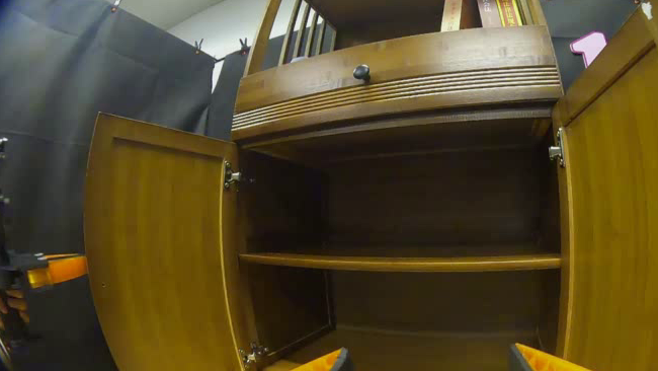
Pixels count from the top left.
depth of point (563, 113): 0.32 meters
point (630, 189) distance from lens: 0.17 meters
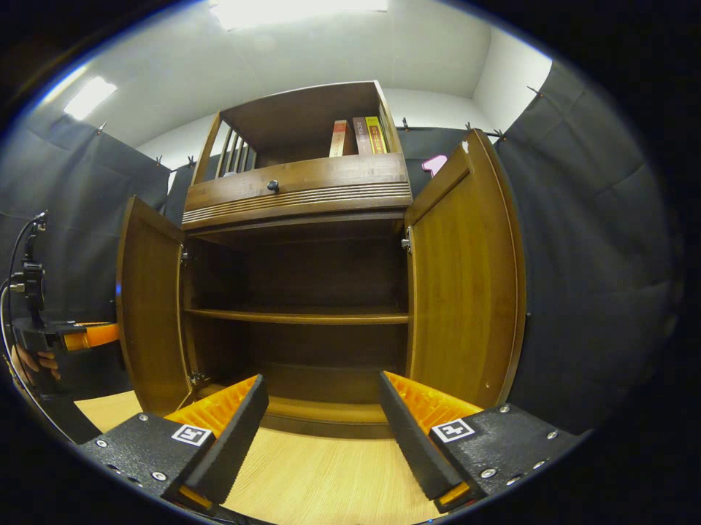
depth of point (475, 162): 0.18 meters
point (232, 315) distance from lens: 0.47 meters
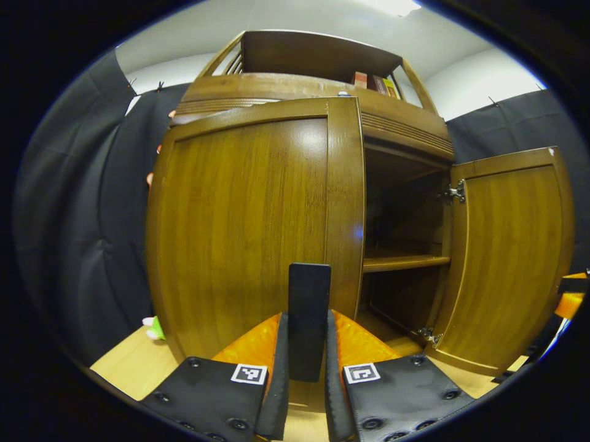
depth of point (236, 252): 0.18 meters
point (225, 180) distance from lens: 0.18 meters
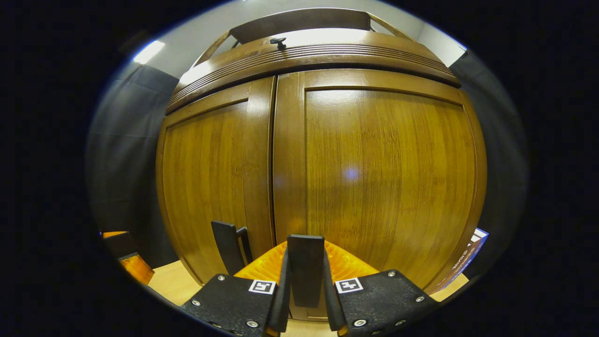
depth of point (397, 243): 0.12 meters
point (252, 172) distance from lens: 0.16 meters
